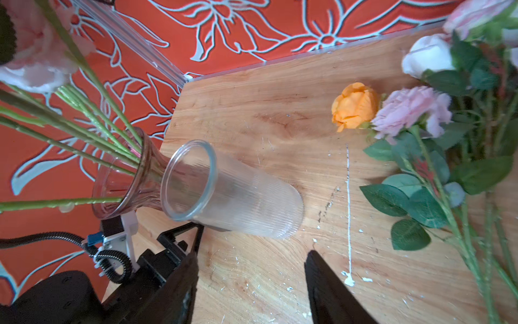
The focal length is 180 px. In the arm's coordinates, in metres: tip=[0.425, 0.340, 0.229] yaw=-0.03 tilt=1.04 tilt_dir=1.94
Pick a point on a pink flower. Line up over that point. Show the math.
Pink flower: pixel (407, 104)
Spot straight below the gripper: (332, 252)
Error right in the picture: about 0.118 m
Error up in the picture: about 0.138 m
Picture right, in the arm's axes = (cos(yaw), sin(yaw)) = (cos(-0.03), sin(-0.03)) = (1.000, -0.030)
Picture up, in the arm's axes = (-sin(yaw), cos(yaw)) = (0.030, 1.000)
Move = error right * picture right + error up * picture up = 0.118 * (1.000, -0.030) + 0.138 * (0.030, 1.000) = (0.122, 0.134) m
Target = tip + move = (0.425, 0.340) + (0.122, 0.134) = (0.547, 0.474) m
Length of the move = sqrt(0.122^2 + 0.134^2) = 0.181 m
Already lined up (within 0.02 m)? 0.181 >= 0.02, so no
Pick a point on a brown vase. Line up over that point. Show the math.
Brown vase: pixel (139, 187)
Spot straight below the gripper: (332, 252)
Error right in the picture: about -0.136 m
Error up in the picture: about 0.059 m
Picture right, in the arm's axes = (cos(yaw), sin(yaw)) = (cos(-0.03), sin(-0.03)) = (1.000, -0.030)
Picture up, in the arm's axes = (-sin(yaw), cos(yaw)) = (0.030, 1.000)
Move = error right * picture right + error up * picture up = -0.136 * (1.000, -0.030) + 0.059 * (0.030, 1.000) = (-0.134, 0.063) m
Target = tip + move = (0.425, 0.340) + (-0.134, 0.063) = (0.291, 0.403) m
Length of the move = sqrt((-0.134)^2 + 0.063^2) = 0.148 m
Already lined up (within 0.02 m)? 0.148 >= 0.02, so no
